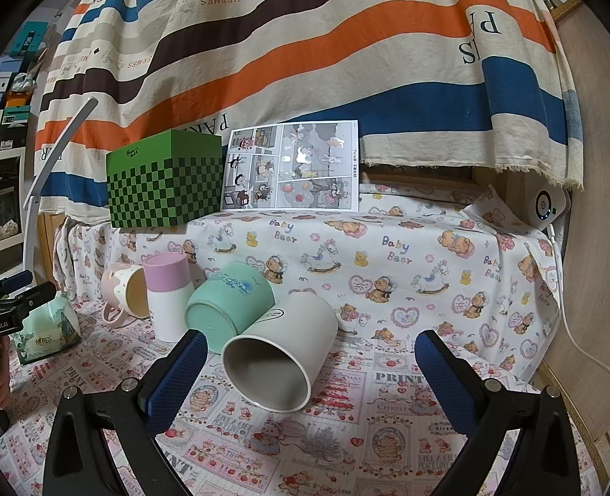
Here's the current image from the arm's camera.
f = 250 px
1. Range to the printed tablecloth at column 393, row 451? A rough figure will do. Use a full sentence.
The printed tablecloth at column 393, row 451 sits 140 mm from the camera.
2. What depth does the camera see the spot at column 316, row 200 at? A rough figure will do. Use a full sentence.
The distance between the lens and the spot at column 316, row 200 is 381 mm.
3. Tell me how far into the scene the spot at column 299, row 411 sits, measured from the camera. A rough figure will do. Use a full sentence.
From the lens, the spot at column 299, row 411 is about 193 mm away.
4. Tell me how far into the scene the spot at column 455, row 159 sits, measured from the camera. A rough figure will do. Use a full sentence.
The picture puts the spot at column 455, row 159 at a depth of 256 mm.
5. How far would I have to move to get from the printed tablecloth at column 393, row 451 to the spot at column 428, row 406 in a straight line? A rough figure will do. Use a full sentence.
Measured point to point, the printed tablecloth at column 393, row 451 and the spot at column 428, row 406 are 65 mm apart.
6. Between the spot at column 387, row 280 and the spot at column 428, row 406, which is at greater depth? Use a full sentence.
Checking the spot at column 387, row 280 against the spot at column 428, row 406, the farther from the camera turns out to be the spot at column 387, row 280.
